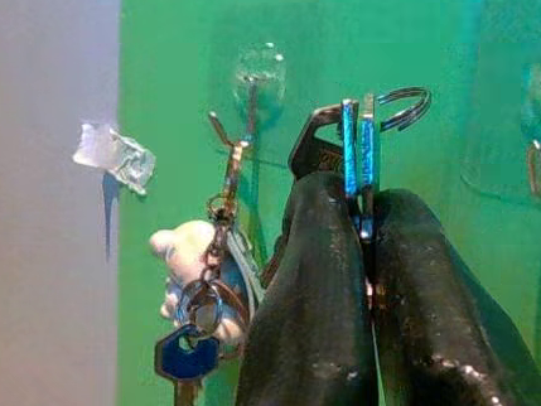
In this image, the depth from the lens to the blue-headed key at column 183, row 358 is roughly 0.17 m.
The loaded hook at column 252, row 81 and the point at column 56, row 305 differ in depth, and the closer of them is the loaded hook at column 252, row 81.
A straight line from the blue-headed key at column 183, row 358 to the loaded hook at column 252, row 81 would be 0.10 m long.
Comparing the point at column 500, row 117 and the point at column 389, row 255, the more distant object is the point at column 500, row 117.
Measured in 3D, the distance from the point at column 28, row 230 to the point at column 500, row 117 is 0.31 m.
